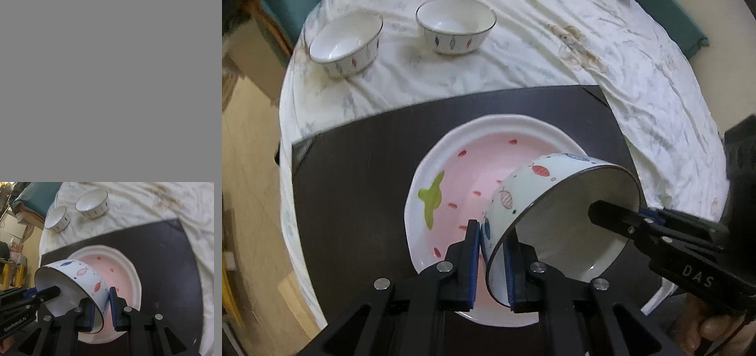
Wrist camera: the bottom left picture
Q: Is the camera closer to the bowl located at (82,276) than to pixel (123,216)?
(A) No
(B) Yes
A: B
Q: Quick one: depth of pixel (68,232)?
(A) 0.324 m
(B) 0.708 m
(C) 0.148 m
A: A
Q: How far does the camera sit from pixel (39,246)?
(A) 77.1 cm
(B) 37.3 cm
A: B
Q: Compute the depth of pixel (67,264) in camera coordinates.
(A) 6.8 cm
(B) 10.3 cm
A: B
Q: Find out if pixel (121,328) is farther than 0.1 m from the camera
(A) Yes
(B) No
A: B
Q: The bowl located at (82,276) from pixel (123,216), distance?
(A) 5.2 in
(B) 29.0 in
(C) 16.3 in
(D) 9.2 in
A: D
